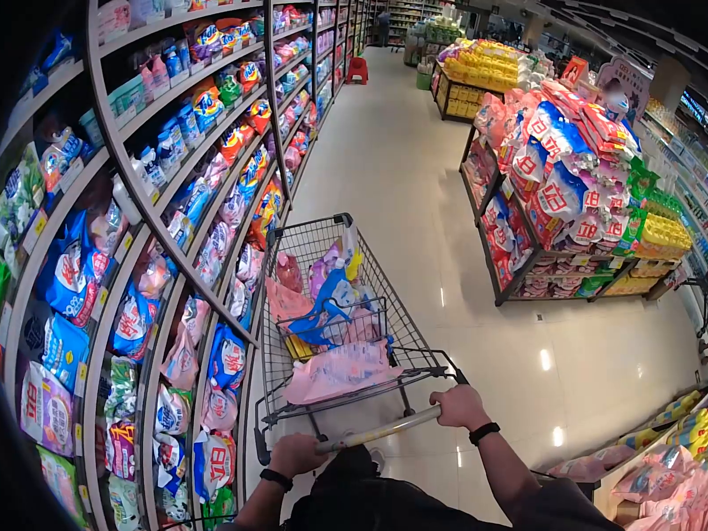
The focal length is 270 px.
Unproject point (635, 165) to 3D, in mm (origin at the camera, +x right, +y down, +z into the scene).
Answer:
(1687, -628, 891)

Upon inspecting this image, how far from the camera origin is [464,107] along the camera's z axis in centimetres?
330.5

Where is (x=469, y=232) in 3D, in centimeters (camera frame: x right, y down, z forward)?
(96.3, -27.7, 213.5)

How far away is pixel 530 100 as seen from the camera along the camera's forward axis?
1.476 meters

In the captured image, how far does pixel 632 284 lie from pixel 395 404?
2384 millimetres

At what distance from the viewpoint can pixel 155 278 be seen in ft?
2.537

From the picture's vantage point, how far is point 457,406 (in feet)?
1.618

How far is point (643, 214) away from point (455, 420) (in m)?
1.838

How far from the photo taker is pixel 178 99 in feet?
2.523

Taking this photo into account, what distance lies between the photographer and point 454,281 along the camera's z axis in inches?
72.42

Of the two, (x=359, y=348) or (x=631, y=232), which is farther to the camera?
(x=631, y=232)

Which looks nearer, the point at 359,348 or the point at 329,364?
the point at 329,364

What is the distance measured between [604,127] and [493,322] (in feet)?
5.025

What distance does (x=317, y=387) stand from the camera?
0.648 metres

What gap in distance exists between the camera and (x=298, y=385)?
0.696 metres

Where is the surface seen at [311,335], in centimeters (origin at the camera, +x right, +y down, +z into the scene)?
(-13.2, 21.0, 79.6)

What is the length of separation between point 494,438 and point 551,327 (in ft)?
5.812

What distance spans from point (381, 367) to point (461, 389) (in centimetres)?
29.1

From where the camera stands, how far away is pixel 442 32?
4.870 m

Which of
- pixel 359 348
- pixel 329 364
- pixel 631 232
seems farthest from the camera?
pixel 631 232

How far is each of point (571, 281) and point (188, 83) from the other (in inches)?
97.51

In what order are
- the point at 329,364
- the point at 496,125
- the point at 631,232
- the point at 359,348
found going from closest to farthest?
the point at 329,364 < the point at 359,348 < the point at 631,232 < the point at 496,125
